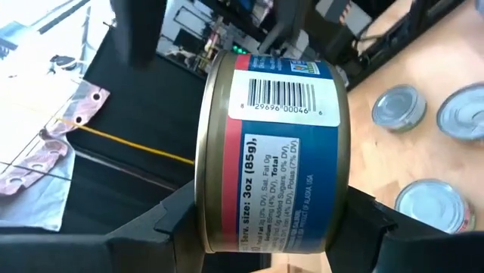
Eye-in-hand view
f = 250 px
* **the tin at [273, 155] grasp width:** 47 millimeters
* **the tin at [273, 155] depth value:** 73 millimeters
* **the tin at [273, 155] long side:** 70 millimeters
